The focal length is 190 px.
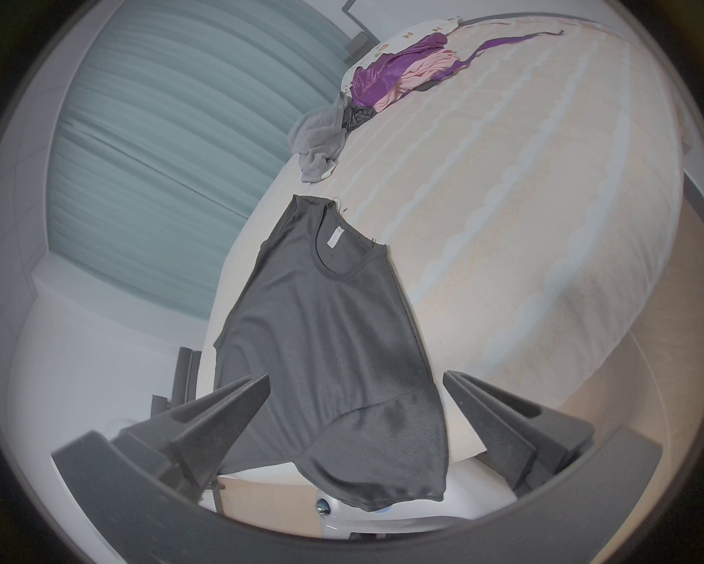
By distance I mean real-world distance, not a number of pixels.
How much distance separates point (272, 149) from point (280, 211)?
111.5 centimetres

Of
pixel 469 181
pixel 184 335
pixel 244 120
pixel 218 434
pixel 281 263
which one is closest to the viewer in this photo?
pixel 218 434

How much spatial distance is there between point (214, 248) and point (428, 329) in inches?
80.88

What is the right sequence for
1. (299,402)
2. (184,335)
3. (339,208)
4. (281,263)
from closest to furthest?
(299,402) < (339,208) < (281,263) < (184,335)

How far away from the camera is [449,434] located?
0.318ft

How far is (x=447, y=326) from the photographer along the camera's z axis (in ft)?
0.418

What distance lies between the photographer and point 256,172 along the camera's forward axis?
1.314 m

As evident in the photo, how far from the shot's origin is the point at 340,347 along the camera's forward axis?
18.1cm

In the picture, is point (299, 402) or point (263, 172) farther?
point (263, 172)

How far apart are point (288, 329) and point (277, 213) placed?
1.541 ft

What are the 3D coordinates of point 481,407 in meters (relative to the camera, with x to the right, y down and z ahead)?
(0.048, 0.047, 0.055)

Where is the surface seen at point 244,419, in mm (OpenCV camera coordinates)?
(-47, 59, 64)

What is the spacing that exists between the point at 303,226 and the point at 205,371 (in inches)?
31.79

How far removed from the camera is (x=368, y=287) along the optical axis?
0.187 metres

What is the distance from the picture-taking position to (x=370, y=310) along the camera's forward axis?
175 millimetres

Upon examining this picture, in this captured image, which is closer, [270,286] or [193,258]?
[270,286]

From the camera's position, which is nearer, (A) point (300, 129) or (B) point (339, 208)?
(B) point (339, 208)

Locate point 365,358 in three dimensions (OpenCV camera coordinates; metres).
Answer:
(0.011, 0.065, 0.153)

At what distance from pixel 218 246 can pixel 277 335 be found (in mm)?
1824

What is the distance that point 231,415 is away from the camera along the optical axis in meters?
0.056

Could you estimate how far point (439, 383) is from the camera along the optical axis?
117 millimetres

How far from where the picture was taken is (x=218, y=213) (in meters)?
1.400

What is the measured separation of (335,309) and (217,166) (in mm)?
1696
